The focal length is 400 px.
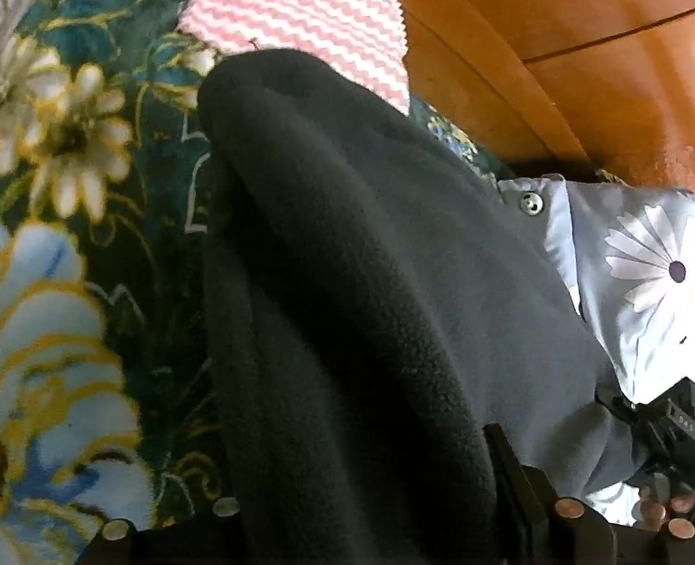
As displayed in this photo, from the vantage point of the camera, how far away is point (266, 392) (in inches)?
3.15

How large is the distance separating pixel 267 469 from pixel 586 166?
0.647 metres

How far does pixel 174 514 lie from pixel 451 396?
14.0 centimetres

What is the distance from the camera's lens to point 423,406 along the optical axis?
0.081 meters

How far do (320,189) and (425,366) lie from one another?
0.149 ft

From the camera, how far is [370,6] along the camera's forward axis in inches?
10.50

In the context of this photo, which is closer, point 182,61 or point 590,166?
point 182,61

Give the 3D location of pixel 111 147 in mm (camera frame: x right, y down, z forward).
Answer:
(-114, -67, 157)

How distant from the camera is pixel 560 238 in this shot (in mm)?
448

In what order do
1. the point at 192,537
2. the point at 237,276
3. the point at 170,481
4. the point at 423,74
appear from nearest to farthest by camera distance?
the point at 192,537, the point at 237,276, the point at 170,481, the point at 423,74

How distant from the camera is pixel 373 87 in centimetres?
27.8

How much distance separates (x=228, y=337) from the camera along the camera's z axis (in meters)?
0.085

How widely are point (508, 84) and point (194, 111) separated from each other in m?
0.345

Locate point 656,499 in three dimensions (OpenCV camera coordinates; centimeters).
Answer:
(23.3, 16.0, 19.5)

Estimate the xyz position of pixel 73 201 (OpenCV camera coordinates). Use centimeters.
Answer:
(-12.2, -3.9, 14.1)

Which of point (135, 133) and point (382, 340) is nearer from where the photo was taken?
point (382, 340)

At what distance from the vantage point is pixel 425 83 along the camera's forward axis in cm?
38.9

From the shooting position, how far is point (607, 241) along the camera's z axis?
0.439 metres

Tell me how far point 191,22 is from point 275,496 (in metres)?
0.254

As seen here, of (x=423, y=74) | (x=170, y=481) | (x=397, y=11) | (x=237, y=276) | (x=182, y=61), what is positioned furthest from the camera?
(x=423, y=74)

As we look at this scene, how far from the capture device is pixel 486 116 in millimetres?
440

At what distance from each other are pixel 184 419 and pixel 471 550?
0.134 meters

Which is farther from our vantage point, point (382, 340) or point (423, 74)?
point (423, 74)
